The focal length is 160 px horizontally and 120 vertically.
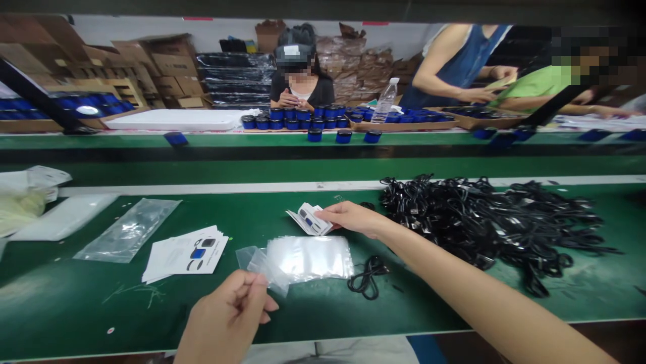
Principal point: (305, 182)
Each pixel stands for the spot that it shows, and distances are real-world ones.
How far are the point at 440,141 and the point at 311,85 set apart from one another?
0.748 metres

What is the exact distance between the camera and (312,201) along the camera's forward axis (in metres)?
0.371

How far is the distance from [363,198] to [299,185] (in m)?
0.163

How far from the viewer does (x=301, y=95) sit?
90.0cm

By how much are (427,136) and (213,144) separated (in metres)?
0.946

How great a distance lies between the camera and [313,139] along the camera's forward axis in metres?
0.655

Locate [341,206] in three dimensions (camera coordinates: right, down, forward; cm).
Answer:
(6.2, 5.4, 27.0)

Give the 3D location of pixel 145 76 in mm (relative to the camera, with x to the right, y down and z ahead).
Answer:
(-2249, -1963, 2217)

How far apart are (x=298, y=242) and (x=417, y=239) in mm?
182

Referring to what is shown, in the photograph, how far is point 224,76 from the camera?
2.081 meters

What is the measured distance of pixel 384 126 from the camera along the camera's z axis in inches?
28.78

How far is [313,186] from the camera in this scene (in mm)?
410

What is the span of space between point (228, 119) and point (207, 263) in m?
0.757

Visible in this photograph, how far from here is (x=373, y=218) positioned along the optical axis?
8.92 inches

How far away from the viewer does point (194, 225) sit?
0.315 meters

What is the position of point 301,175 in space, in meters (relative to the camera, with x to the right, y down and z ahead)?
(-0.027, -0.075, 1.400)

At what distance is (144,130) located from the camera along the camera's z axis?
690 millimetres

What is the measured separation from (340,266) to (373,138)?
2.022ft
